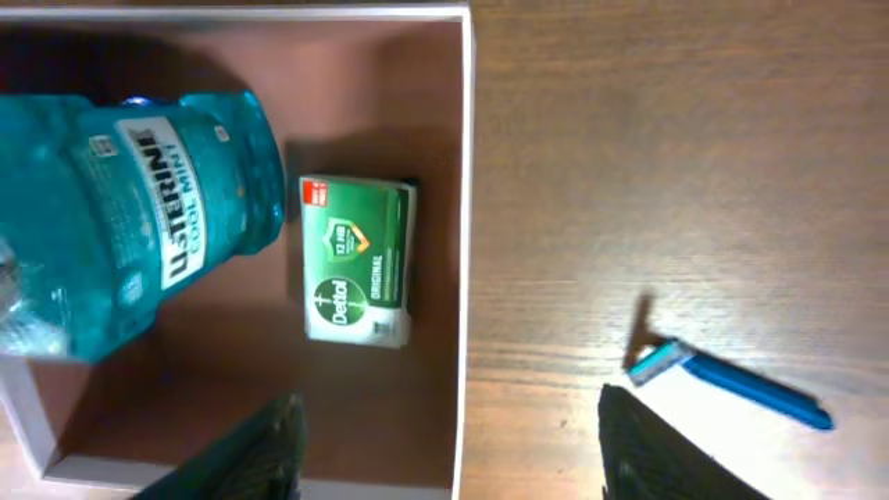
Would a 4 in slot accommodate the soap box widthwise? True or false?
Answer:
true
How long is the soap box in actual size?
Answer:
3.4 in
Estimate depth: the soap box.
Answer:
8.8 in
